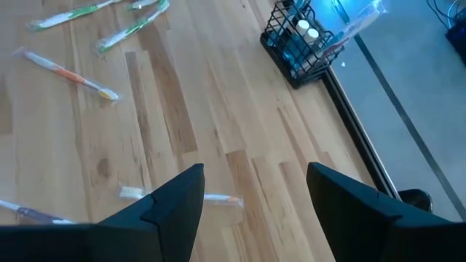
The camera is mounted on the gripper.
What is the Euclidean distance from the gripper fingertips to the white cap @ (303, 25)? Approximately 0.434 meters.
what's the forward distance to the black rack @ (304, 71) from the fingertips along the gripper's pointing direction Still 0.405 meters.
Align with the black rack @ (304, 71): left or right? For the black rack @ (304, 71), it's right.
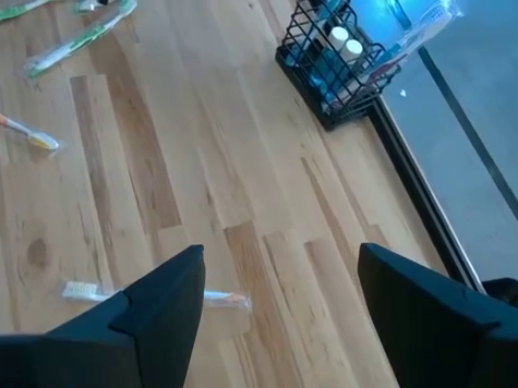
What is the Euclidean distance from the gripper fingertips to the white cap @ (338, 37)? Approximately 0.426 meters.
what's the forward distance to the black rack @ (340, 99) from the fingertips along the gripper's pointing direction Still 0.405 meters.
Align with the black rack: left or right? For the black rack, it's right.
